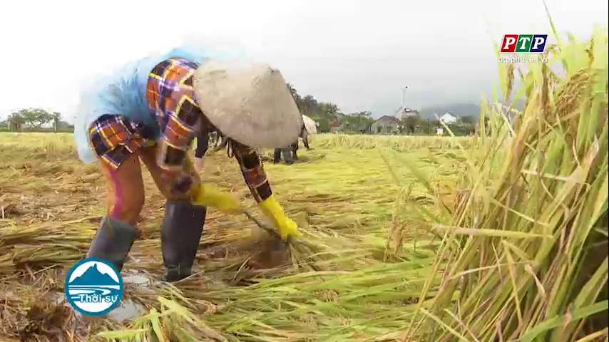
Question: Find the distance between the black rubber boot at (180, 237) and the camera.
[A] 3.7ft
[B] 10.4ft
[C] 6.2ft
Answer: [B] 10.4ft

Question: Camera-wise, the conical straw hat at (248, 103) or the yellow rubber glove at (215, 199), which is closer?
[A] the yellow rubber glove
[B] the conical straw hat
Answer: [B] the conical straw hat

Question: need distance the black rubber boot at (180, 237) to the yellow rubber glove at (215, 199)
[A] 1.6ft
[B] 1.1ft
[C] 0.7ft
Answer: [C] 0.7ft

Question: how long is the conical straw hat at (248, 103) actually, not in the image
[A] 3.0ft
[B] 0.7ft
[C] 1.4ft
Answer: [C] 1.4ft

